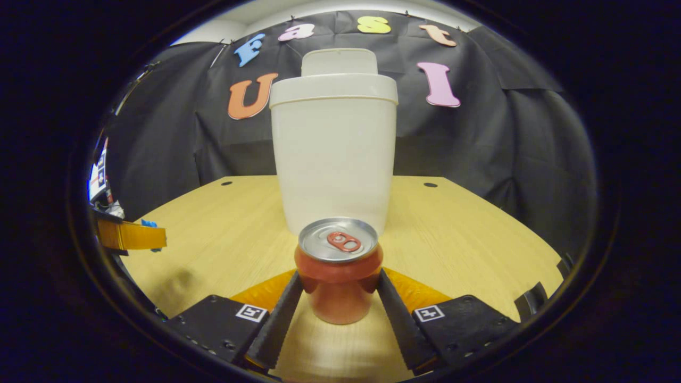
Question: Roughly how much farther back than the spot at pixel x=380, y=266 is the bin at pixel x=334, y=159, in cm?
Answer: 12.8cm

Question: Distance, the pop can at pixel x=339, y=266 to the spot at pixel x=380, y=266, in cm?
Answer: 3.3cm

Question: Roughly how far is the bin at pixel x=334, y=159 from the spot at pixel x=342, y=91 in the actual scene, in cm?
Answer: 11.3cm

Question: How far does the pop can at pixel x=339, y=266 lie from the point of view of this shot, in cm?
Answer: 9.4cm

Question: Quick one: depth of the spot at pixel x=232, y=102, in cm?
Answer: 64.1cm

